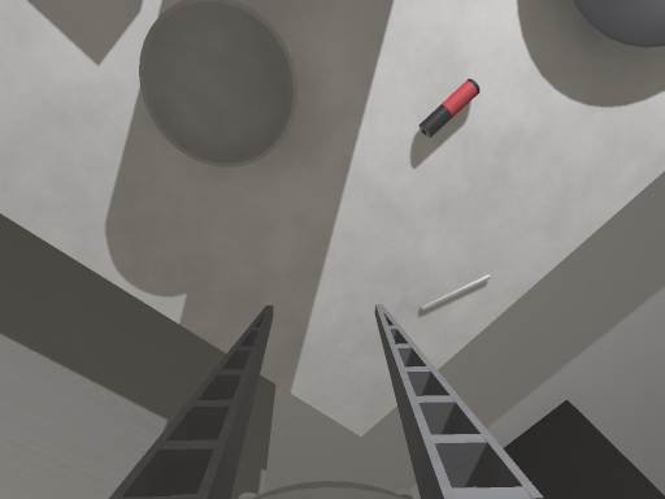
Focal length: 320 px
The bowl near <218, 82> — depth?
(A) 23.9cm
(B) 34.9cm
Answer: (A)
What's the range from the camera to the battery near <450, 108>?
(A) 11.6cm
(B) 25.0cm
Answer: (B)
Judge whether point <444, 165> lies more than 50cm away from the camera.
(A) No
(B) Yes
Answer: (A)
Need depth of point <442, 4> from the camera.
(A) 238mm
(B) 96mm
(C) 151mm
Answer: (A)
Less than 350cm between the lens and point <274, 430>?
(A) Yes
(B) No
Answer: (A)
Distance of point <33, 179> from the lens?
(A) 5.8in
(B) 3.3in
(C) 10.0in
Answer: (C)
